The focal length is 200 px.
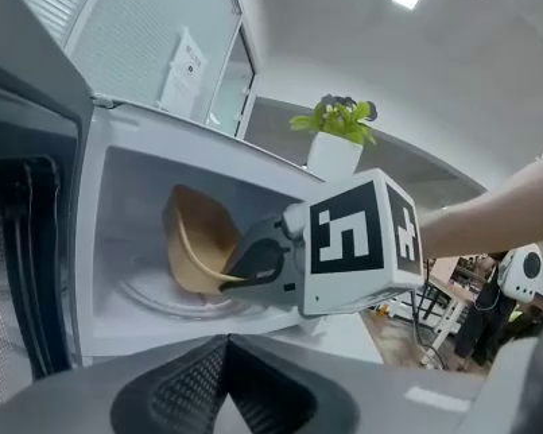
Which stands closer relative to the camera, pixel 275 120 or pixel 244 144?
pixel 244 144

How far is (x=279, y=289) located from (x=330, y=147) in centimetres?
20.8

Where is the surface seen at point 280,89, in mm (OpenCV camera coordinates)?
(166, -1619, 2431)

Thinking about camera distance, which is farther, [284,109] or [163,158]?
[284,109]

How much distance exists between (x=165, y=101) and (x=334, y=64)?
2.42 m

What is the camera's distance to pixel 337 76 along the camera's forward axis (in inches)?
93.06

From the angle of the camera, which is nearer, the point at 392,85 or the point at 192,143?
the point at 192,143

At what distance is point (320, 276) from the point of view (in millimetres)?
132

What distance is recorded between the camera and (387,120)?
2380mm

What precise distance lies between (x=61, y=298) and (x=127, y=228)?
0.32m

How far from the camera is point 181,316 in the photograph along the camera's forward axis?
0.694 feet

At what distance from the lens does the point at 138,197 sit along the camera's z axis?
1.162 ft

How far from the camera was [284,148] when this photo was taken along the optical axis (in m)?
3.05

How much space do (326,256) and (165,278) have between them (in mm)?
250

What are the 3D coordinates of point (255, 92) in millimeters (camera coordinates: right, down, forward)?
(-155, -1580, 2397)

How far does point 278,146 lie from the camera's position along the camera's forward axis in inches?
119.48

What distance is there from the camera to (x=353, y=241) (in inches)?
4.78
